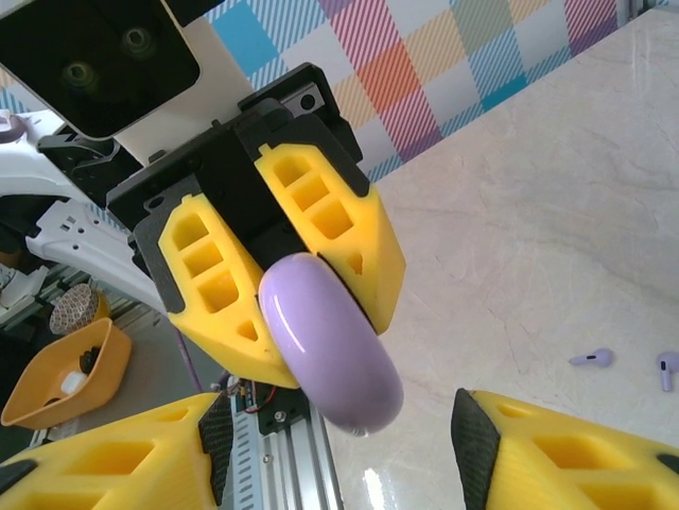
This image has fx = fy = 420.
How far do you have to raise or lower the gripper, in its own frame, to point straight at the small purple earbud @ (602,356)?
17.5 centimeters down
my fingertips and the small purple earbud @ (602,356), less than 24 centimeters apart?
no
